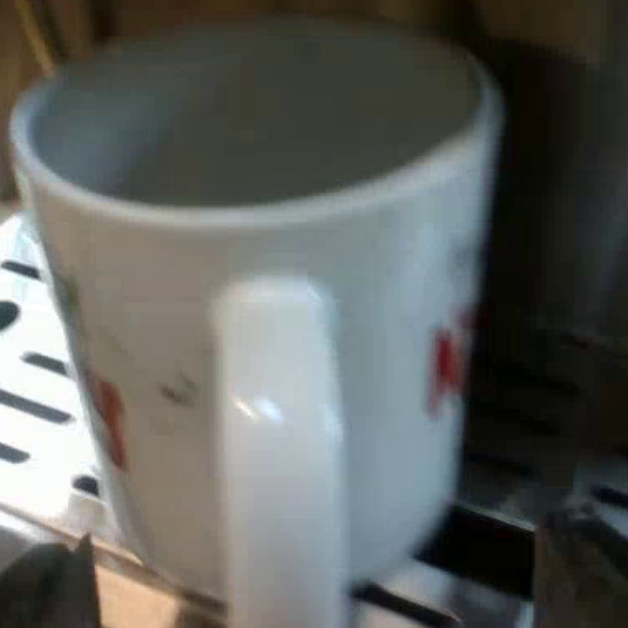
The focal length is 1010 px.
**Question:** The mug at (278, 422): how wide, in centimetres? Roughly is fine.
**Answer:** 8 cm

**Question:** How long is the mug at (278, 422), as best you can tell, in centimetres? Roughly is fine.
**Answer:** 12 cm

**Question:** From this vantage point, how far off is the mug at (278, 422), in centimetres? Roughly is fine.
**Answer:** 14 cm

